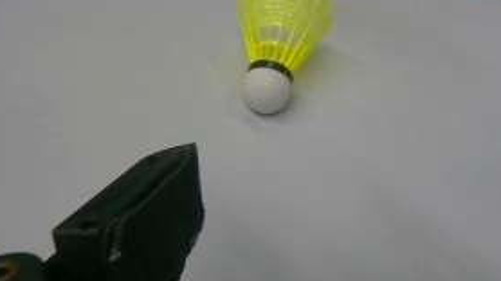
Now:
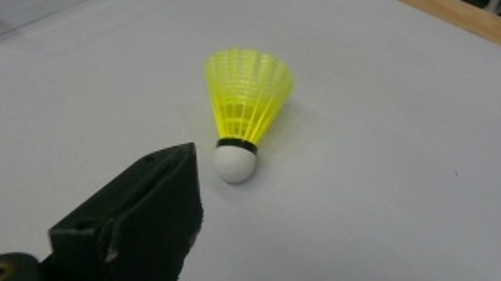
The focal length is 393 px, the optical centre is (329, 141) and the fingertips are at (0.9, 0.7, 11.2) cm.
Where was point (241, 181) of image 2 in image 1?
[273, 113]
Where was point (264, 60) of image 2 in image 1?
out of view
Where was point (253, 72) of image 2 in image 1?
out of view
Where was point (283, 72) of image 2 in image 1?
out of view
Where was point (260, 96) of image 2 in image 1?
[298, 19]
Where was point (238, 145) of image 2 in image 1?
[273, 67]
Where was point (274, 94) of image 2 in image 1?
[313, 20]
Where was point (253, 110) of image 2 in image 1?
[290, 34]
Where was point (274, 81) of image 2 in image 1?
[314, 6]
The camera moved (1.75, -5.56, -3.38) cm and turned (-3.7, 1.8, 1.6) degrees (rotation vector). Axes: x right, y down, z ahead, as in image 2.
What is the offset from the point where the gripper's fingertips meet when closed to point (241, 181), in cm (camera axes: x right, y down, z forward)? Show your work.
In image 1: (273, 113)
Lens distortion: small
Corrected for the turn = (273, 113) rotated by (3.7, -1.8, -1.6) degrees = (259, 89)
Parallax in y = 89 - 181 = -92 px
Pixels from centre = 89 - 141 = -52 px
Depth = (focal length · move down - pixels from centre · move ahead) / parallax = (393 · (-5.56) - (-52) · (-3.38)) / (-92) = (-2185.08 - 175.76) / (-92) = -2360.84 / (-92) = 25.7 cm
Right of the camera = (x - centre x) · depth / focal length = (241 - 329) · 25.7 / 393 = -5.8 cm
Down from the camera = (y - centre y) · depth / focal length = (181 - 141) · 25.7 / 393 = 2.6 cm
Offset = (right, down, depth) - fingertips = (-5.8, 2.6, 25.7) - (0.9, 0.7, 11.2) = (-6.7, 1.9, 14.5) cm
Would the fingertips close on that exact spot? no
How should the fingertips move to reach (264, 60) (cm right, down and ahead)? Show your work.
In image 1: out of view, so can't triangulate
Depth ≈ 25.7 cm
Right of the camera = (x - centre x) · depth / focal length = (264 - 329) · 25.7 / 393 = -4.3 cm
Down from the camera = (y - centre y) · depth / focal length = (60 - 141) · 25.7 / 393 = -5.3 cm
Offset = (right, down, depth) - fingertips = (-4.3, -5.3, 25.7) - (0.9, 0.7, 11.2) = (-5.2, -6.0, 14.5) cm
Would the fingertips close on that exact spot? no
